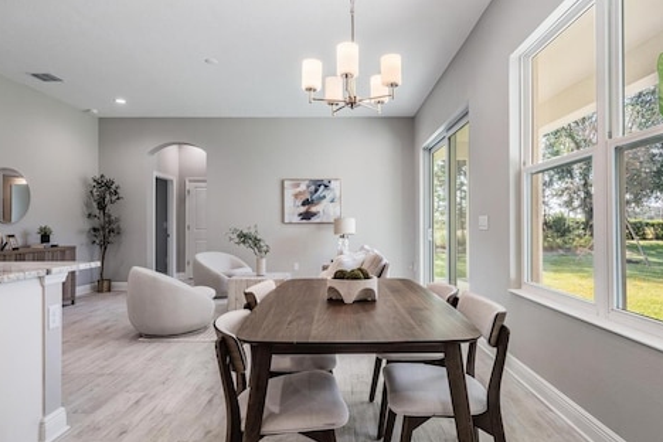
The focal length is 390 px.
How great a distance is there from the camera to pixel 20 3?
3277 mm

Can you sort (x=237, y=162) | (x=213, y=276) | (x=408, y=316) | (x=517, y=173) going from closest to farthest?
1. (x=408, y=316)
2. (x=517, y=173)
3. (x=213, y=276)
4. (x=237, y=162)

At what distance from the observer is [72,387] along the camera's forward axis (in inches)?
105

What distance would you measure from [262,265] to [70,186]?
3402 millimetres

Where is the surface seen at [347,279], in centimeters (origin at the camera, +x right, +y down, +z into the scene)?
(8, 27, 178)

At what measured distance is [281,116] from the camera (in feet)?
21.1

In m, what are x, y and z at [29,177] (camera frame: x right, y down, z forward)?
(-3.97, -0.56, 5.22)

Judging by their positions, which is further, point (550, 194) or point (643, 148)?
point (550, 194)

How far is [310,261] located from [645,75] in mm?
5212

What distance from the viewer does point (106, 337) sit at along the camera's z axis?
12.6 ft

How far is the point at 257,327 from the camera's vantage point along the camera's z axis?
132cm

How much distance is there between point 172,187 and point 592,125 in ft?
24.4

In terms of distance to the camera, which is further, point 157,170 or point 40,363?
point 157,170

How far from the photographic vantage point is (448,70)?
172 inches

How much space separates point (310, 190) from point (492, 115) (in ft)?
12.2

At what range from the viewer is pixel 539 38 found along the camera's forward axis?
250 cm

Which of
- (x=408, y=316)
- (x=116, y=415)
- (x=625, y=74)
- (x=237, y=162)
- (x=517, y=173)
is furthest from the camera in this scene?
(x=237, y=162)

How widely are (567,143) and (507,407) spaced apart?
1626 millimetres

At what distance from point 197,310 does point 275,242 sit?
2672 mm

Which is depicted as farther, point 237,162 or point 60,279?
point 237,162

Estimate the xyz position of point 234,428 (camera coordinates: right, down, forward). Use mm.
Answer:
(-323, 695, 1288)

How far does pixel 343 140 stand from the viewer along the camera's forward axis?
643 centimetres

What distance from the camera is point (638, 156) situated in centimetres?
174
